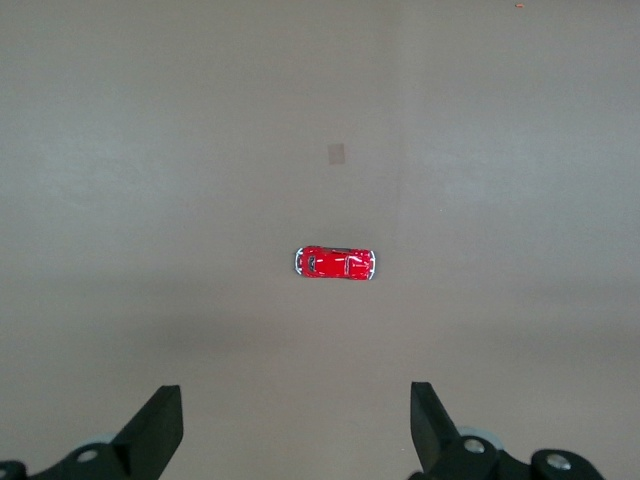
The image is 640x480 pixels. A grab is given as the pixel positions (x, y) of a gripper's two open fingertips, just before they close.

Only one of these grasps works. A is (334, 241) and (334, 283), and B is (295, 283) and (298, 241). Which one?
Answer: A

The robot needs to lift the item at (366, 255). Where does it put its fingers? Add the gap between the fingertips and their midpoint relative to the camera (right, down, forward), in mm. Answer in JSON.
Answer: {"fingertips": [[333, 283], [335, 242]], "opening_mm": 61, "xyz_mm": [18, 28, 581]}

